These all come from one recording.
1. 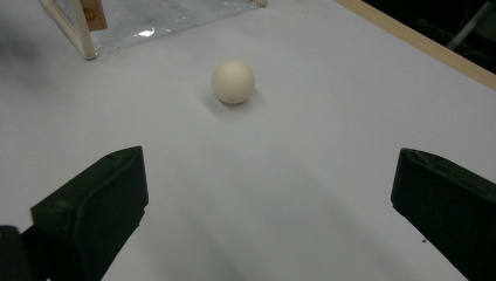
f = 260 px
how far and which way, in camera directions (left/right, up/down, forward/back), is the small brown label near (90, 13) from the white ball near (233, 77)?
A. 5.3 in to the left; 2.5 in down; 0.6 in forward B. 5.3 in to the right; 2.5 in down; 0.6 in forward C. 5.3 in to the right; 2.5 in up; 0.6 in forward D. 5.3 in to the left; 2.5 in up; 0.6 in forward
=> D
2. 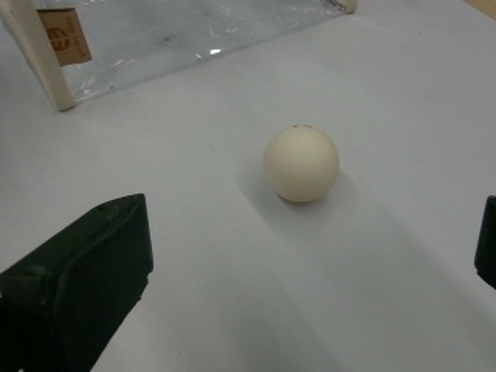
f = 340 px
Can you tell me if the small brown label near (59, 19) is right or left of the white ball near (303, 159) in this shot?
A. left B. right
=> A
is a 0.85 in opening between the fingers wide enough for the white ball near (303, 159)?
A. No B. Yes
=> A
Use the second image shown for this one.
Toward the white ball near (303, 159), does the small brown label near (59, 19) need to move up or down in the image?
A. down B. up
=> A
